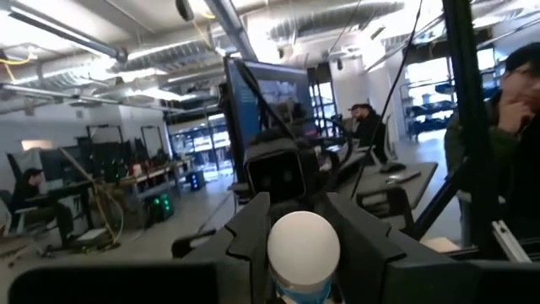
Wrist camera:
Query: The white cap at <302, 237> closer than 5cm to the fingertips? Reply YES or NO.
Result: YES.
